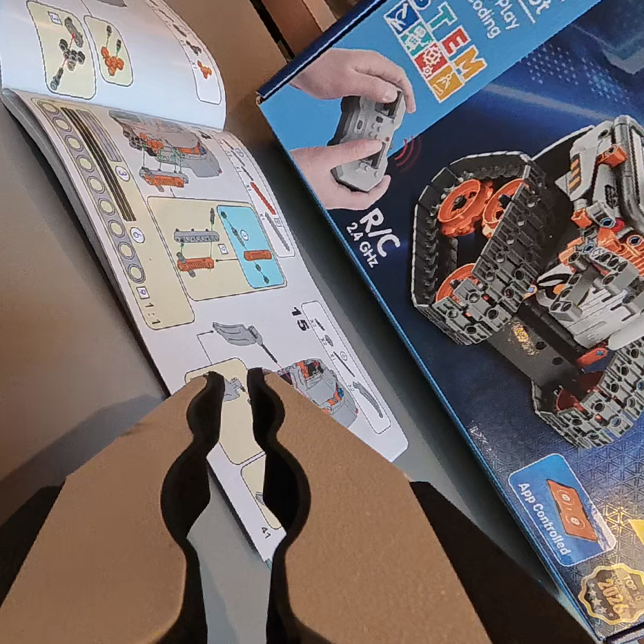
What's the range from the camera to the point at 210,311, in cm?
The depth is 21.2 cm.

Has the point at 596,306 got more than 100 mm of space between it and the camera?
yes

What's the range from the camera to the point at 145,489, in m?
Close to 0.087 m.

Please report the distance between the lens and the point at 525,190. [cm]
Close to 28.1 cm.

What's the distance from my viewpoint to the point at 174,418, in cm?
Around 10.8 cm.

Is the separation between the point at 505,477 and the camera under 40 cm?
yes

